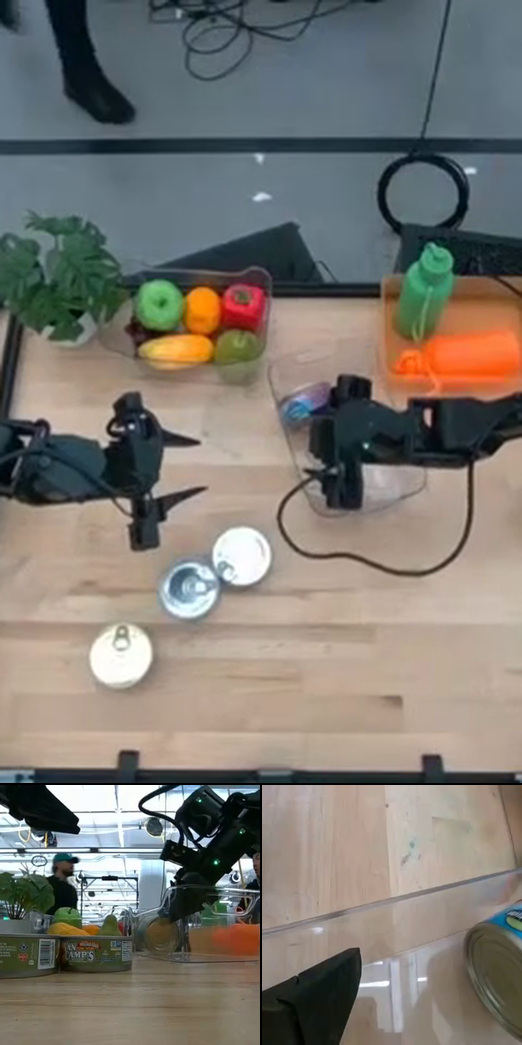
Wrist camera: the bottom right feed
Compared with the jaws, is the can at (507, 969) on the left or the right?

Right.

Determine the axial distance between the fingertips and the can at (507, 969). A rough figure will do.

About 2 centimeters.

